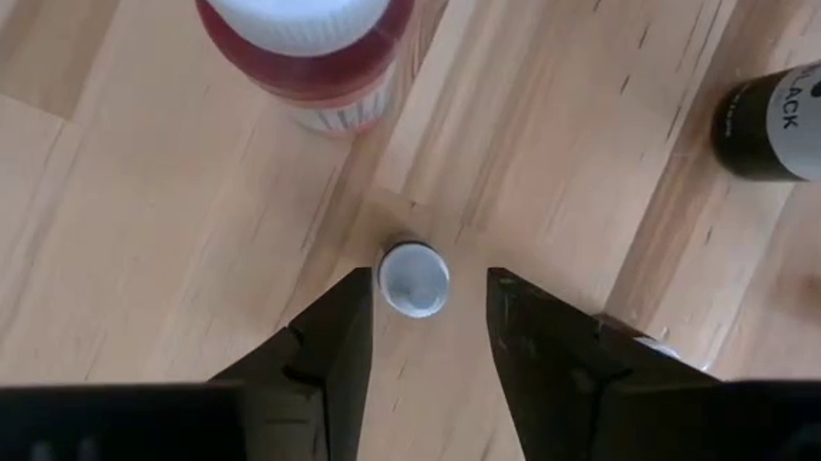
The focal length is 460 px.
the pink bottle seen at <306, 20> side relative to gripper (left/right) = left
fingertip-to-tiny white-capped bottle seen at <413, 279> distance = 7 millimetres
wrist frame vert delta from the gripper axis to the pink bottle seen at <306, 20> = up by 58 millimetres
